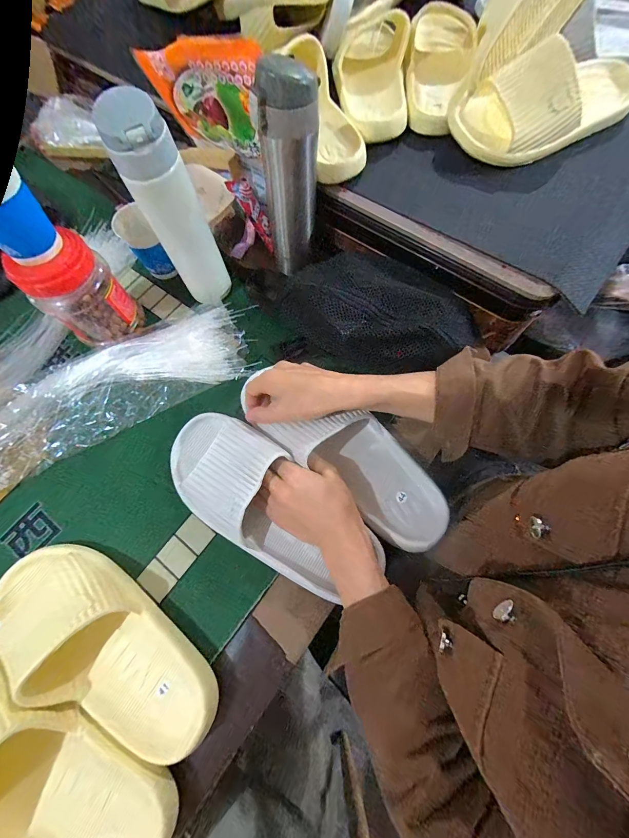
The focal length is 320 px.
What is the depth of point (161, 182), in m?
0.35
